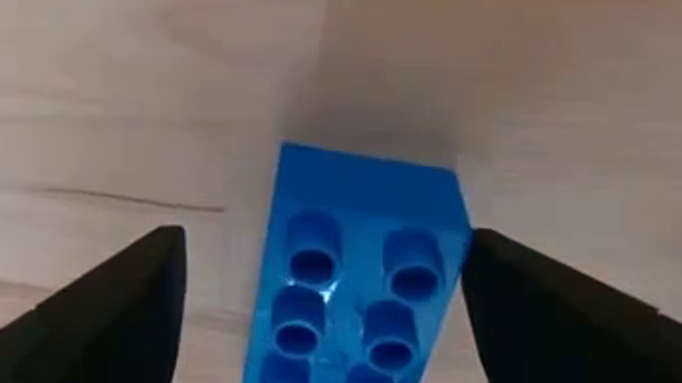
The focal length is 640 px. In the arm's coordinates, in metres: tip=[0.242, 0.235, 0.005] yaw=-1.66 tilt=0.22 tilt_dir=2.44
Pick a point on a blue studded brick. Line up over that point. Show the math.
Blue studded brick: pixel (353, 312)
Going straight down, the gripper lands at: (330, 245)
Offset right in the image ≈ 0.005 m
Offset up in the image ≈ -0.007 m
Image right, in the arm's axes = (cos(yaw), sin(yaw)) = (cos(-1.66), sin(-1.66)) = (-0.089, -0.996)
Image up, in the arm's axes = (-sin(yaw), cos(yaw)) = (0.996, -0.089)
Move = offset right · image right + offset up · image up = 0.005 · (-0.089, -0.996) + (-0.007) · (0.996, -0.089) = (-0.007, -0.004) m
Goal = tip + move = (0.242, 0.235) + (-0.007, -0.004) = (0.235, 0.231) m
Distance to move = √((-0.007)² + (-0.004)²) = 0.008 m
Lined up before the move (within 0.02 m)? 0.008 < 0.02, so yes
